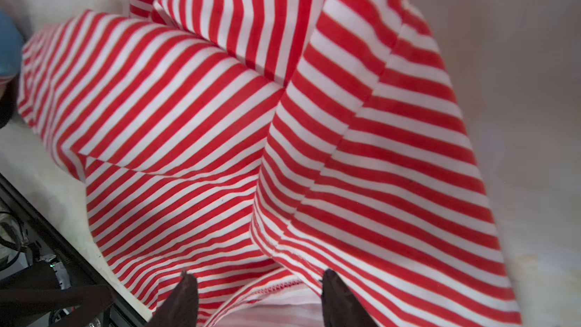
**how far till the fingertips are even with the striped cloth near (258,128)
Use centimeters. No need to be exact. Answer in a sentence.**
Only counting the approach direction, the striped cloth near (258,128) is forward of the fingertip plane by 5 cm.

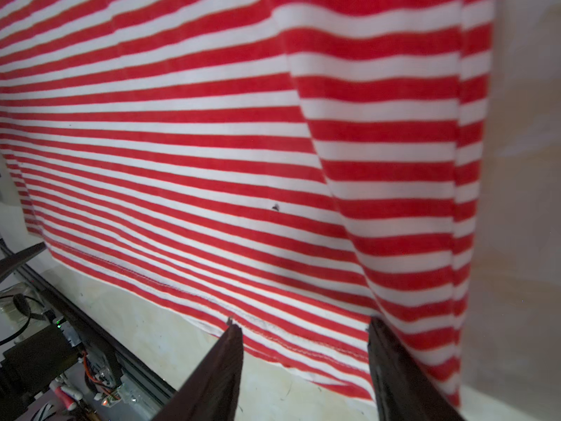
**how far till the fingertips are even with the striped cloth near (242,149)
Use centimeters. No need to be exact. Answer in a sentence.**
Only counting the approach direction, the striped cloth near (242,149) is forward of the fingertip plane by 3 cm.

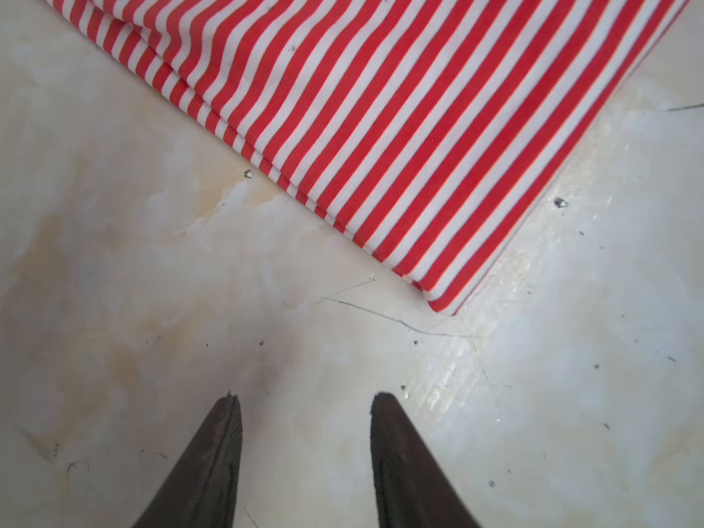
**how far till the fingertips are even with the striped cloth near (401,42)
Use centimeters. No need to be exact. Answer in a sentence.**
Only counting the approach direction, the striped cloth near (401,42) is forward of the fingertip plane by 9 cm.

